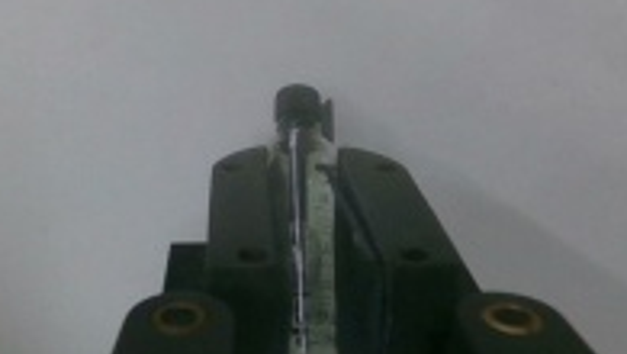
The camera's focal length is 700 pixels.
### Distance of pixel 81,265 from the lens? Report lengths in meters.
It's roughly 0.128 meters from the lens.

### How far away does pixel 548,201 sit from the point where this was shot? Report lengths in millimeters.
123 millimeters or so.

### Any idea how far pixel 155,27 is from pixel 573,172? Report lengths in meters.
That's roughly 0.090 meters.

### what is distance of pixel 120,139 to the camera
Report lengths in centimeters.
It's roughly 13.9 centimeters from the lens.

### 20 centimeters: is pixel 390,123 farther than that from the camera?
No

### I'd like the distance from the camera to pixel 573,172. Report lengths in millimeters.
It's about 125 millimeters away.

